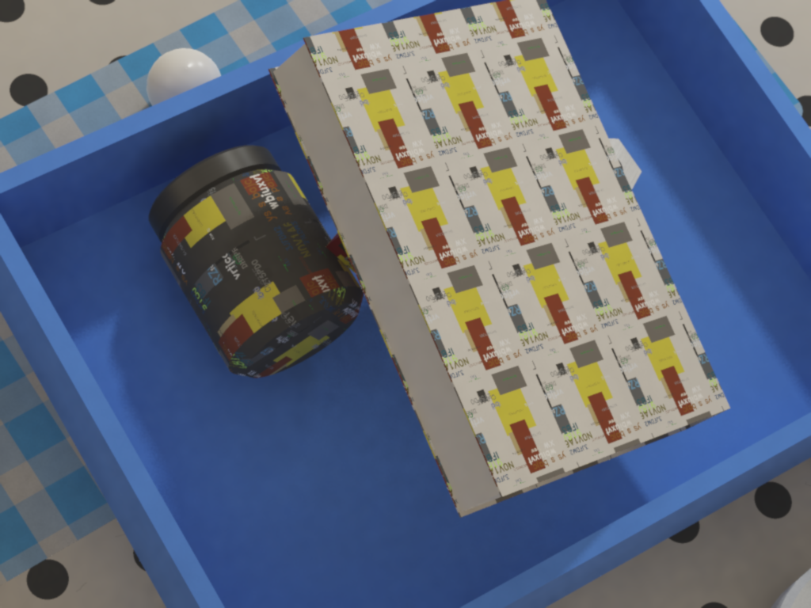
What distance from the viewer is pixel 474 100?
1019 mm

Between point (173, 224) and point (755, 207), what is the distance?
32.9 centimetres

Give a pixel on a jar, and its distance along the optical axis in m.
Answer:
[253, 261], 1.021 m

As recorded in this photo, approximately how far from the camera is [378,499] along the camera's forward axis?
1062mm

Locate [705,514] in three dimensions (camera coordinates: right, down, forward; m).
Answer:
(0.152, 0.107, 1.082)

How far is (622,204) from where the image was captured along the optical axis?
3.440 ft

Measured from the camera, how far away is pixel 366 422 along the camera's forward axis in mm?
1078

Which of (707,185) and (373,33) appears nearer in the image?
(373,33)

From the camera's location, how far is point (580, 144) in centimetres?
104.8

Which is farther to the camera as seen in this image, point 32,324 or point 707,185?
point 707,185

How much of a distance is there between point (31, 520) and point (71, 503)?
2.1 cm

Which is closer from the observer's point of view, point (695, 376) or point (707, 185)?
point (695, 376)

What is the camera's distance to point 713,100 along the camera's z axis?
3.798ft

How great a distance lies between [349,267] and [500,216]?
0.086 meters

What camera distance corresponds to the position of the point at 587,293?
101.4cm

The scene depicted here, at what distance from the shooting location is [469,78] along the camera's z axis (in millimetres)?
1022

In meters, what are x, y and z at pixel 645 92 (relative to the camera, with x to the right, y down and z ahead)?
(0.133, -0.118, 1.181)

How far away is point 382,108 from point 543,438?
170mm
